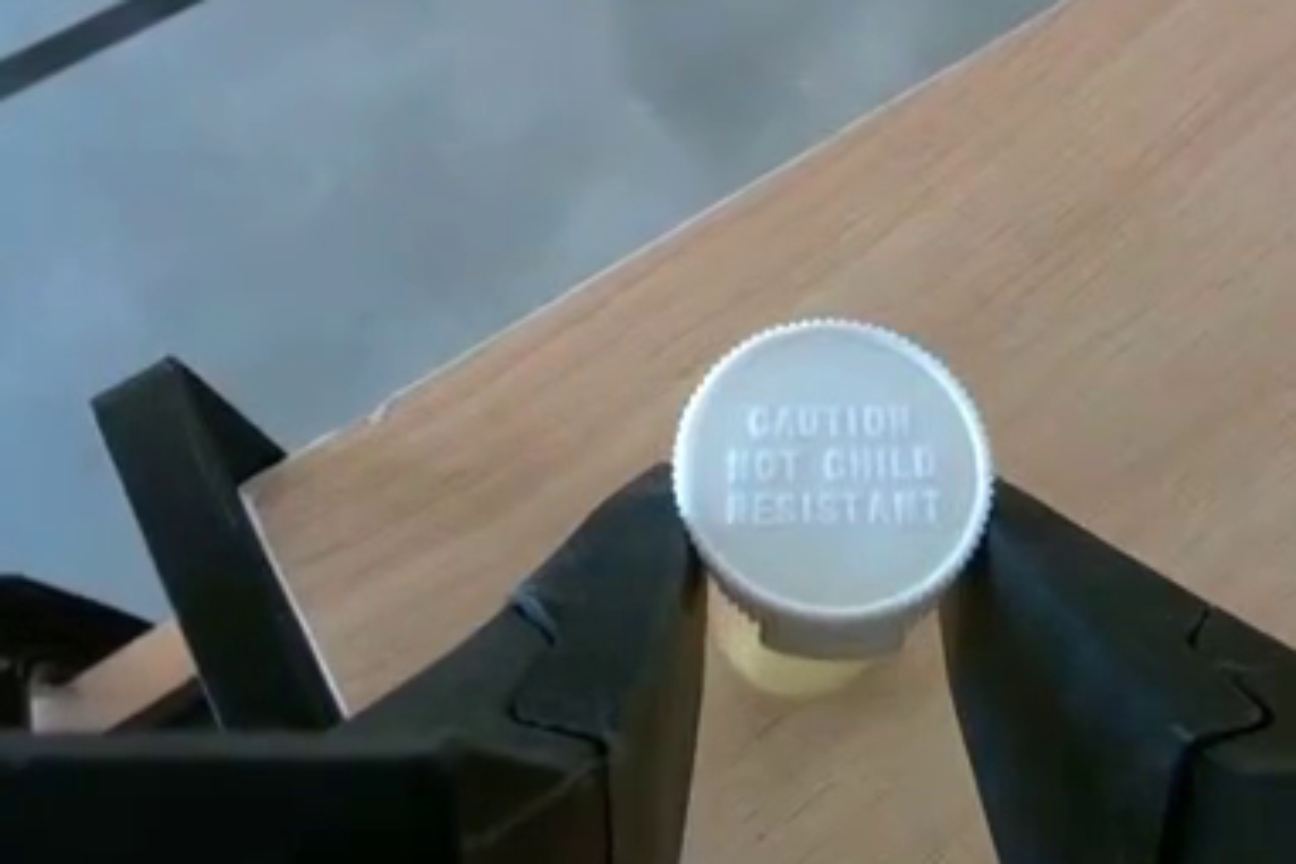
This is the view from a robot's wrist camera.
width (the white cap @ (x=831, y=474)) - 2.7 cm
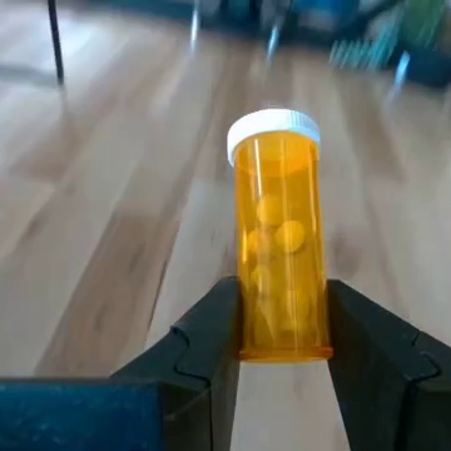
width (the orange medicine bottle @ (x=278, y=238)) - 2.1 cm
